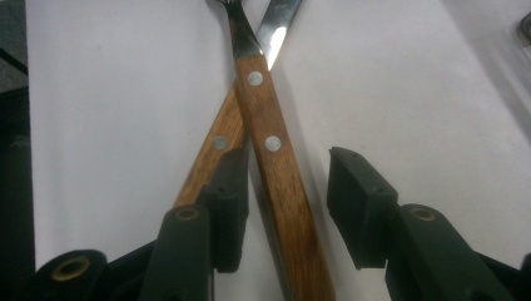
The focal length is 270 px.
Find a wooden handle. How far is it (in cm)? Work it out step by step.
Position in the image: (303, 264)
Opposite edges: (264, 185), (299, 175)
Size in the image = √((299 − 264)² + (185 − 175)²) = 36 px
True size ≈ 1.4 cm
Depth = focal length × true size / size in the image = 270 × 1.4 / 36 = 10.5 cm
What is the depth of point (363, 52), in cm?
13.4
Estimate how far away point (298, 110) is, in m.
0.12
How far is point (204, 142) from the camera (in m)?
0.11
